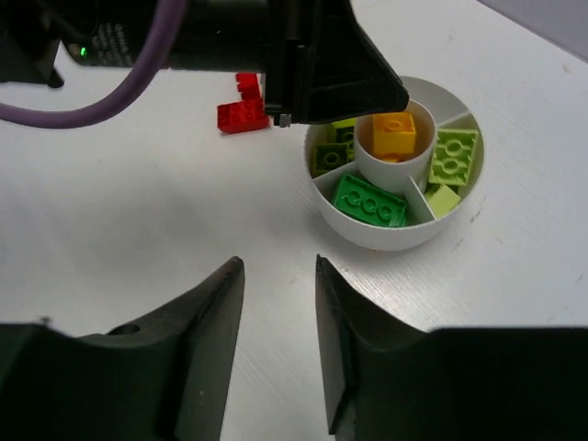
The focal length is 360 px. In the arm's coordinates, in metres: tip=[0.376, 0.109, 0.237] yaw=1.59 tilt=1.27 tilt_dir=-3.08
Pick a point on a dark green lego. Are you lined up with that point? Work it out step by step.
Dark green lego: at (370, 202)
Spot straight below the gripper: (320, 325)
Offset right in the image ≈ 0.051 m
Offset up in the image ≈ 0.095 m
Image right, in the arm's axes = (cos(yaw), sin(yaw)) = (cos(1.59), sin(1.59)) = (-0.019, 1.000)
Image up, in the arm's axes = (-sin(yaw), cos(yaw)) = (-1.000, -0.019)
Move = offset right × image right + offset up × image up = 0.051 × (-0.019, 1.000) + 0.095 × (-1.000, -0.019) = (-0.096, 0.049) m
New position = tip + move = (0.376, 0.109) + (-0.096, 0.049) = (0.280, 0.158) m
Distance to move = √((-0.096)² + 0.049²) = 0.108 m
Lined up (within 0.02 m)? 0.108 ≥ 0.02, so no
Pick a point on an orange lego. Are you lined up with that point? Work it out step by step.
Orange lego: at (395, 129)
Spot straight below the gripper: (320, 325)
Offset right in the image ≈ 0.072 m
Offset up in the image ≈ 0.138 m
Image right, in the arm's axes = (cos(yaw), sin(yaw)) = (cos(1.59), sin(1.59)) = (-0.019, 1.000)
Image up, in the arm's axes = (-sin(yaw), cos(yaw)) = (-1.000, -0.019)
Move = offset right × image right + offset up × image up = 0.072 × (-0.019, 1.000) + 0.138 × (-1.000, -0.019) = (-0.139, 0.069) m
New position = tip + move = (0.376, 0.109) + (-0.139, 0.069) = (0.237, 0.178) m
Distance to move = √((-0.139)² + 0.069²) = 0.155 m
Lined up (within 0.02 m)? 0.155 ≥ 0.02, so no
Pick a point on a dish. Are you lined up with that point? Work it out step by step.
Dish: at (386, 241)
Spot straight below the gripper: (320, 325)
Offset right in the image ≈ 0.062 m
Offset up in the image ≈ 0.063 m
Image right, in the arm's axes = (cos(yaw), sin(yaw)) = (cos(1.59), sin(1.59)) = (-0.019, 1.000)
Image up, in the arm's axes = (-sin(yaw), cos(yaw)) = (-1.000, -0.019)
Move = offset right × image right + offset up × image up = 0.062 × (-0.019, 1.000) + 0.063 × (-1.000, -0.019) = (-0.064, 0.061) m
New position = tip + move = (0.376, 0.109) + (-0.064, 0.061) = (0.312, 0.170) m
Distance to move = √((-0.064)² + 0.061²) = 0.088 m
Lined up (within 0.02 m)? 0.088 ≥ 0.02, so no
